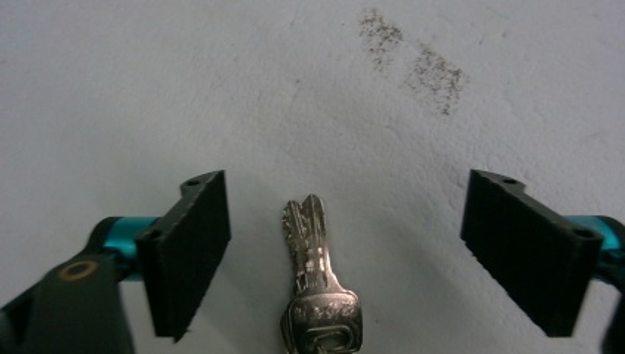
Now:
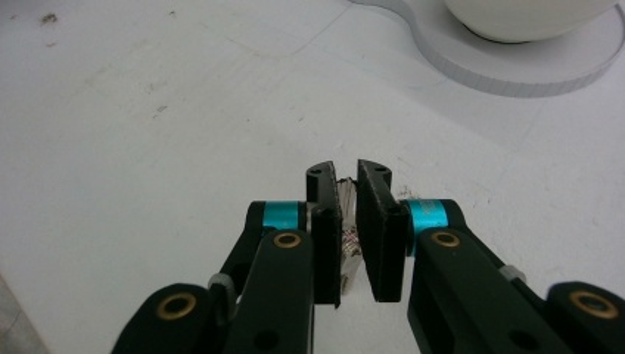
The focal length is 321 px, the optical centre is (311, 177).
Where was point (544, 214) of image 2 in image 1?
[587, 55]
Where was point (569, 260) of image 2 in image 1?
[616, 122]
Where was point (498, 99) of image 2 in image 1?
out of view
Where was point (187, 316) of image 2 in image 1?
on the gripper
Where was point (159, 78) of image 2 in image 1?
out of view
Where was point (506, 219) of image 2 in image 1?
[528, 62]
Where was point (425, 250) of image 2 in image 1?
on the gripper
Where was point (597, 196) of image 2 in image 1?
out of view
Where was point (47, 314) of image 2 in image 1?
out of view
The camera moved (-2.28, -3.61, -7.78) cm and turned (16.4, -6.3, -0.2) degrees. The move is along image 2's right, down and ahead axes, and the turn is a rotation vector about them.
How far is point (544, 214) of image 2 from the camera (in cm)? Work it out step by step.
Same point in image 1: (587, 55)
Lens distortion: small
With the camera's turn undone = (587, 55) rotated by (-16.4, 6.3, 0.2) degrees = (633, 146)
Disparity in x = 633 - 544 = 89 px
Pixels from centre = 633 - 311 = 322 px
Depth = (focal length * move right - pixels from centre * move ahead) / disparity = (321 * (-2.28) - 322 * (-7.78)) / 89 = (-731.88 - (-2505.16)) / 89 = 1773.28 / 89 = 19.9 cm
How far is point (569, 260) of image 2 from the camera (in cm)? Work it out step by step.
Same point in image 1: (616, 122)
Lens distortion: small
With the camera's turn undone = (616, 122) rotated by (-16.4, 6.3, 0.2) degrees = (688, 215)
Disparity in x = 688 - 569 = 119 px
Pixels from centre = 688 - 311 = 377 px
Depth = (focal length * move right - pixels from centre * move ahead) / disparity = (321 * (-2.28) - 377 * (-7.78)) / 119 = (-731.88 - (-2933.06)) / 119 = 2201.18 / 119 = 18.5 cm
